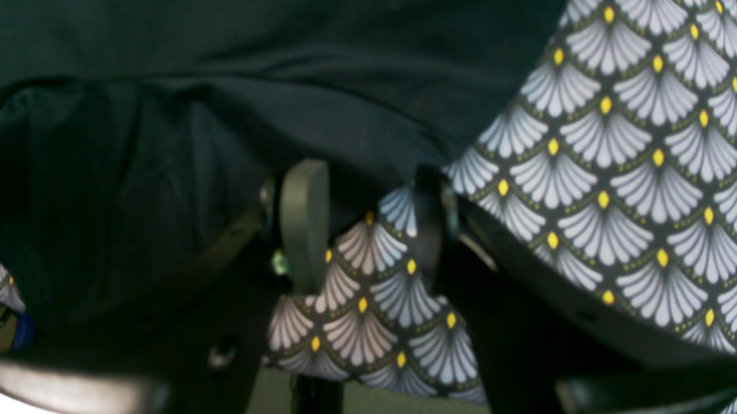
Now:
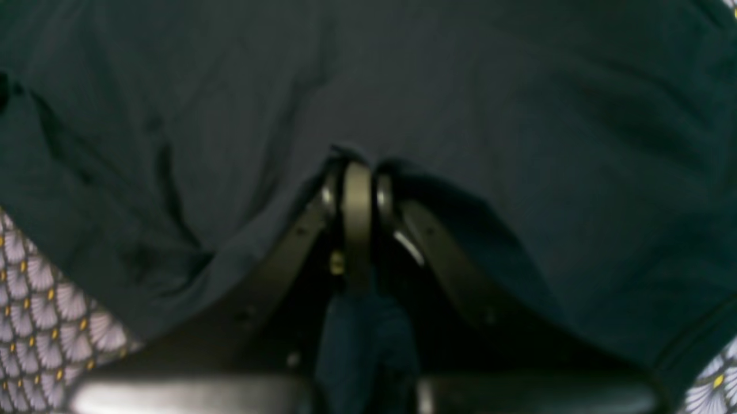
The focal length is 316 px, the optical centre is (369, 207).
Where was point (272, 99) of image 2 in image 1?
out of view
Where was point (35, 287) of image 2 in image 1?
out of view
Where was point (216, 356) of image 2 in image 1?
on the gripper
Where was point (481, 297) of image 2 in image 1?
on the gripper
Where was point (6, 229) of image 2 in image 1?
out of view
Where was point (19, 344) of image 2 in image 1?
out of view
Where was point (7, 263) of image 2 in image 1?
out of view
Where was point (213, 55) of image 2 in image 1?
out of view
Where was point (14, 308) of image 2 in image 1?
out of view
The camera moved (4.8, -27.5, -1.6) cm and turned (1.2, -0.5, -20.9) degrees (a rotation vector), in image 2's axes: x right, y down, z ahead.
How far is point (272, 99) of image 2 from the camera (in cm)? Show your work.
In image 1: out of view, so can't triangulate
Depth by eye: about 22.4 cm
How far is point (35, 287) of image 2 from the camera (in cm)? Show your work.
In image 1: out of view, so can't triangulate
Depth by eye: about 23.0 cm
